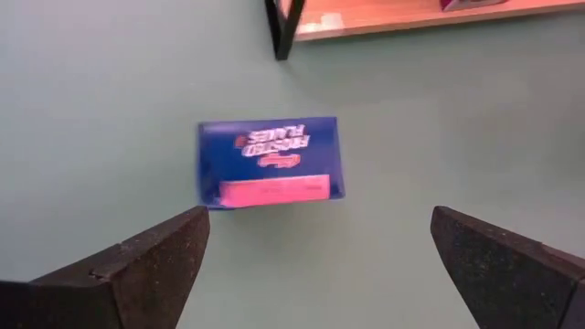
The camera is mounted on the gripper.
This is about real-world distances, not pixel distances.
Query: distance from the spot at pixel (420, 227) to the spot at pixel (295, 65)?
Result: 192 mm
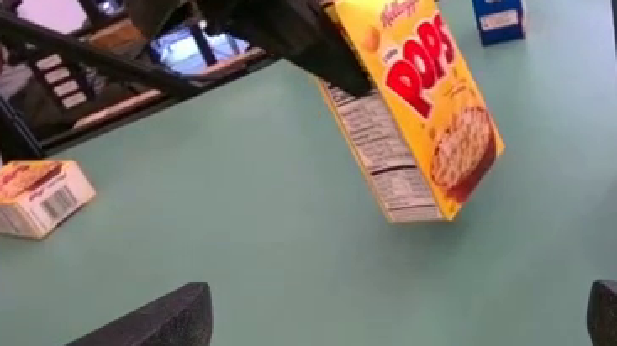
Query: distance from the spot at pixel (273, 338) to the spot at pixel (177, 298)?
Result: 210 mm
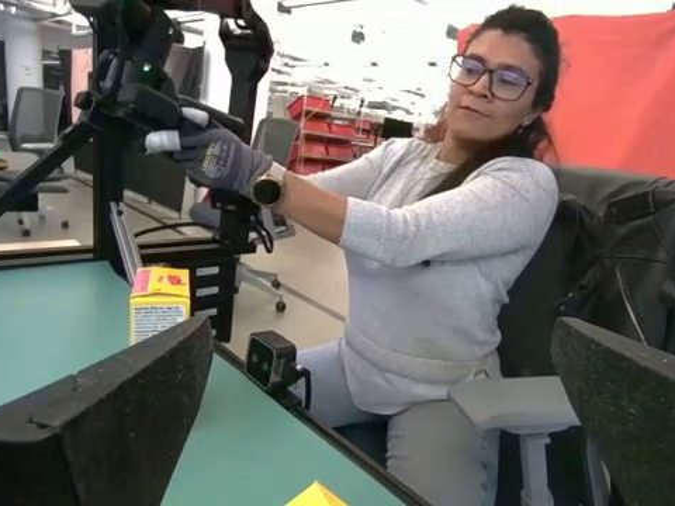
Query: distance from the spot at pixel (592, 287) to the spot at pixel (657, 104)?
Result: 1088 mm
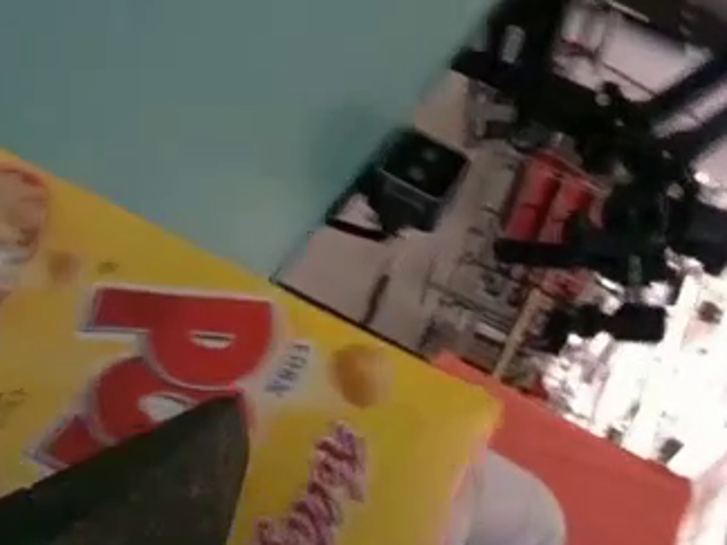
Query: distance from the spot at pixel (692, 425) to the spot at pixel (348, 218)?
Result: 3430 mm
